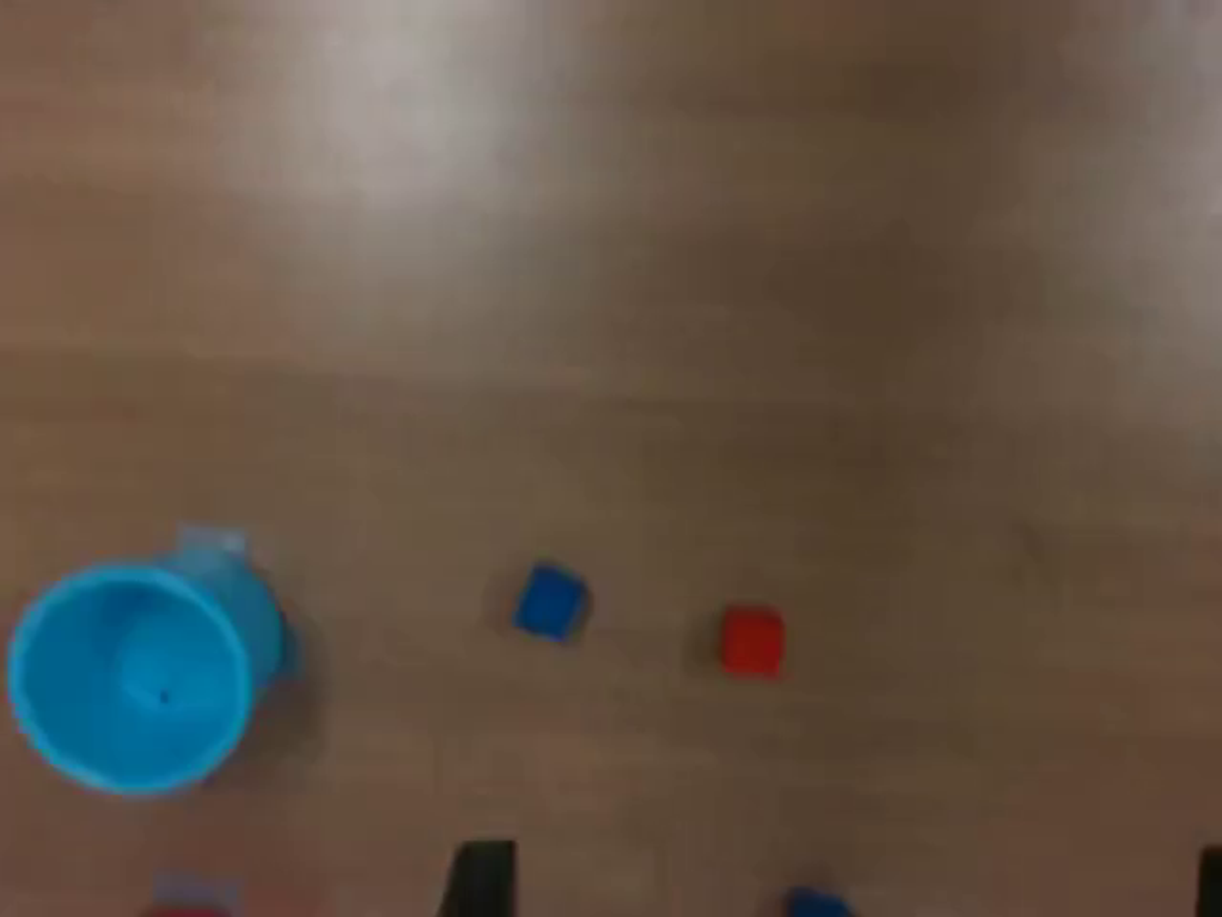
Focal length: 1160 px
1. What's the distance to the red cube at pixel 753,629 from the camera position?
about 0.521 m
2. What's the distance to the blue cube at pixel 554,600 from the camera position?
about 0.520 m
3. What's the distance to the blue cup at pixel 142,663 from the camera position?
about 0.549 m
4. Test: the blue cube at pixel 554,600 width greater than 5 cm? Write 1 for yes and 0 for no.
0
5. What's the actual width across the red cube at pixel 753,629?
about 0.027 m
